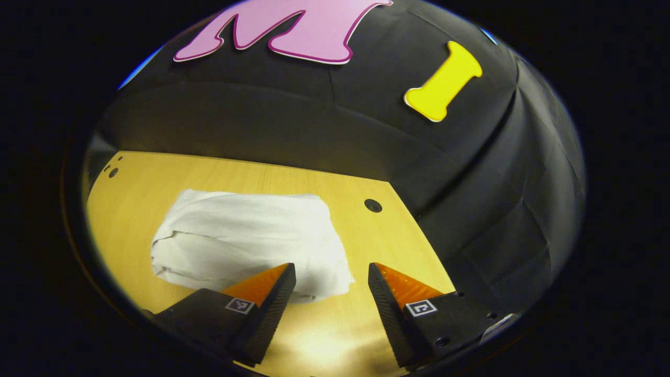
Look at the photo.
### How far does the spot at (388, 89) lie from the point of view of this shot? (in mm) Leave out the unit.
253

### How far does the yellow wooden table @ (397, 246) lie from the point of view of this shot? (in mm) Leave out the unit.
371

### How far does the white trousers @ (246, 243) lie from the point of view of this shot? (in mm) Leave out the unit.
216

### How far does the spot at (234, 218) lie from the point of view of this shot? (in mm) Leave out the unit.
237

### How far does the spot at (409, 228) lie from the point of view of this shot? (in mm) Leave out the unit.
441

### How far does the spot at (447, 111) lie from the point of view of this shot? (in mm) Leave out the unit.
300

